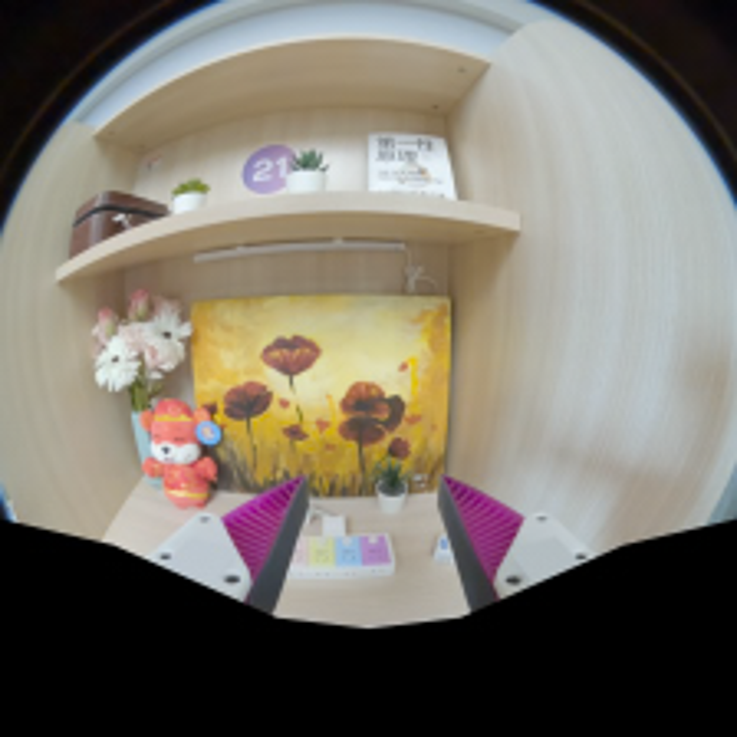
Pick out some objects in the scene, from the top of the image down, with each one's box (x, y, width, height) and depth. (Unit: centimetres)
- white book: [368, 132, 89, 69], 41.4 cm
- purple round sign: [243, 145, 50, 49], 43.9 cm
- small potted plant: [286, 151, 43, 43], 31.1 cm
- small potted plant: [171, 178, 40, 36], 30.6 cm
- flower bouquet: [92, 290, 99, 121], 39.3 cm
- yellow flower painting: [191, 296, 260, 201], 51.2 cm
- red plush bear: [141, 398, 76, 112], 42.8 cm
- blue vase: [132, 411, 29, 79], 44.8 cm
- small potted plant: [372, 438, 39, 75], 51.2 cm
- white power adapter: [322, 517, 23, 19], 44.1 cm
- colorful pill organizer: [290, 533, 105, 46], 37.9 cm

